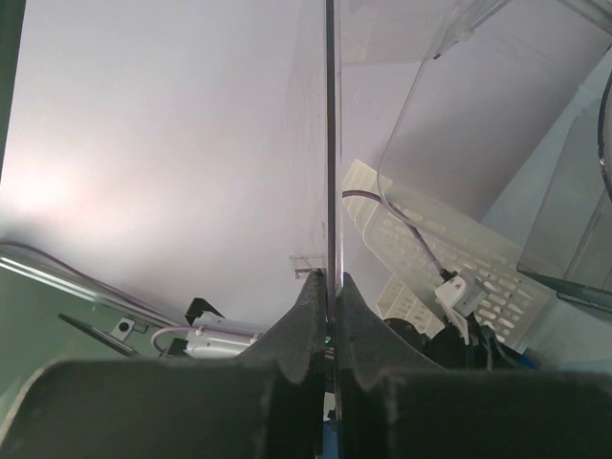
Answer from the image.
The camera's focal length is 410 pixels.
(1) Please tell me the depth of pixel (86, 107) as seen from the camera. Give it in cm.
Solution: 83 cm.
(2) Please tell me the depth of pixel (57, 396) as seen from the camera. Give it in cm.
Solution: 3 cm.
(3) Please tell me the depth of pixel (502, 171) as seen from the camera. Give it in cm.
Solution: 82 cm.
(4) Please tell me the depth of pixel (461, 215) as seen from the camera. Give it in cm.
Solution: 50 cm.
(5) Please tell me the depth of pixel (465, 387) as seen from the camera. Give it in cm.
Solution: 3 cm.
